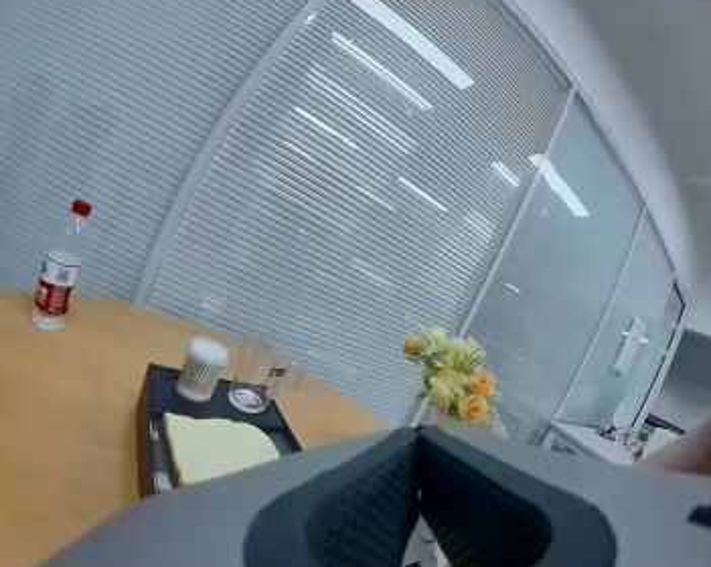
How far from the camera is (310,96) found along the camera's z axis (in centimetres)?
85.9

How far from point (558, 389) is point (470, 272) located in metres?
1.10

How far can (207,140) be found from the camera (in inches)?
31.66

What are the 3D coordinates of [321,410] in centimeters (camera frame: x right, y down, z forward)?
(-8.9, 31.1, 73.2)

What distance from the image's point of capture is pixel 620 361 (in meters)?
1.79

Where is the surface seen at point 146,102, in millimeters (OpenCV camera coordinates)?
(-620, -506, 737)

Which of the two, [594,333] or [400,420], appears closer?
[400,420]

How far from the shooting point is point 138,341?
1.957 feet

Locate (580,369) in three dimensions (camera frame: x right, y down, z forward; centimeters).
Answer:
(140.7, 57.4, 159.3)

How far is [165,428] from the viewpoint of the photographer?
0.33 meters

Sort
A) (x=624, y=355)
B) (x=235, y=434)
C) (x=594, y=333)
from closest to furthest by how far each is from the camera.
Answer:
(x=235, y=434) → (x=594, y=333) → (x=624, y=355)

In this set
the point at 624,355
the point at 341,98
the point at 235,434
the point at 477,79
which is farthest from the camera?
the point at 624,355

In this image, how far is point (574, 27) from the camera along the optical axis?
1048 millimetres

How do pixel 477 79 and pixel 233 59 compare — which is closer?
pixel 233 59

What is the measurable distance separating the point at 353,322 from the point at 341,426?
0.42m

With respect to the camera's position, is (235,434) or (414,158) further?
(414,158)

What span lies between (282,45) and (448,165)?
0.69 metres

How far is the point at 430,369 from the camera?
0.46m

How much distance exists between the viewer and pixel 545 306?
1.35 metres

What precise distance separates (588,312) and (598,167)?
0.86m

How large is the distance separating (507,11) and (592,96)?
0.70 m

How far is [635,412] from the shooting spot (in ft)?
7.30

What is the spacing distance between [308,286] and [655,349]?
3.21 meters
